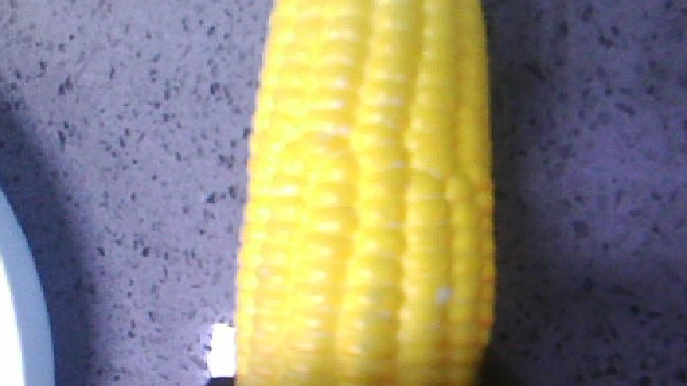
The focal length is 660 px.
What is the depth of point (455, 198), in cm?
10.4
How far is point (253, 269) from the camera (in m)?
0.109
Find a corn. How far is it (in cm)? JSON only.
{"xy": [367, 273], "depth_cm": 10.0}
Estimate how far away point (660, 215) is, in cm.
13.1
